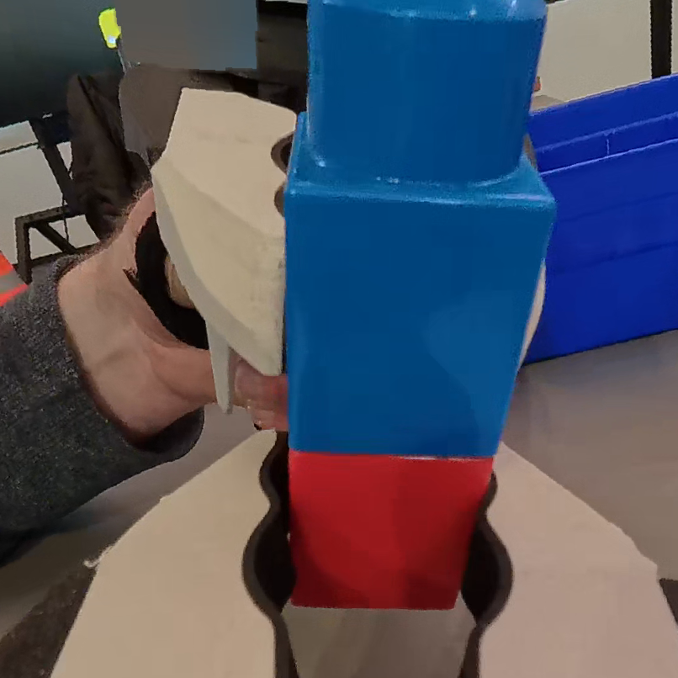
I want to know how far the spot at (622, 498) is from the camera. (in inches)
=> 10.4 inches
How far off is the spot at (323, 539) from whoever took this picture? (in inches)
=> 4.3 inches
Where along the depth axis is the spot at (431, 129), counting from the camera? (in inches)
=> 3.2 inches
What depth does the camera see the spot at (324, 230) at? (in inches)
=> 3.3 inches
